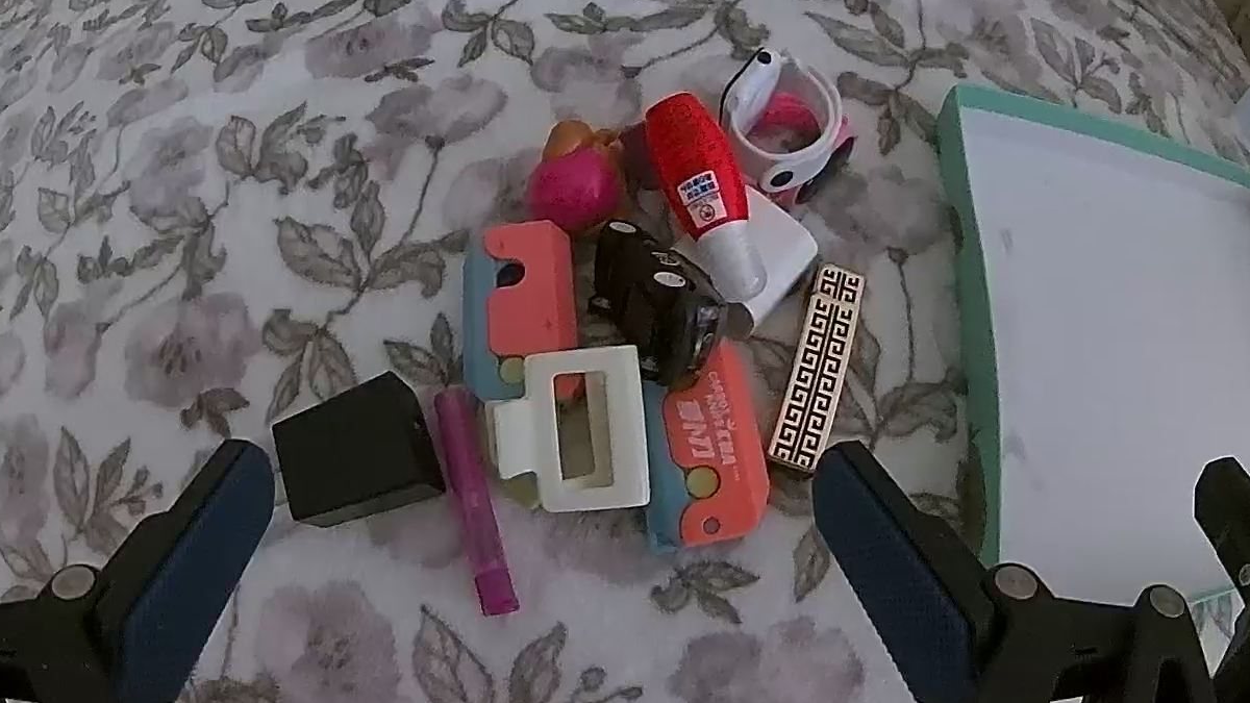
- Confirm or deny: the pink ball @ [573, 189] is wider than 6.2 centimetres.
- no
